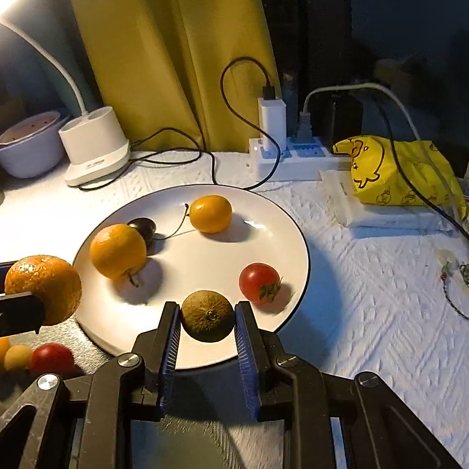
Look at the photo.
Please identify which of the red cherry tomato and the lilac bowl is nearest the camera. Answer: The red cherry tomato.
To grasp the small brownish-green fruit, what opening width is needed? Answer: About 2.3 cm.
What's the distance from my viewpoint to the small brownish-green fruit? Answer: About 11.1 cm.
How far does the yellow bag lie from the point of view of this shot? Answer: About 18.7 cm.
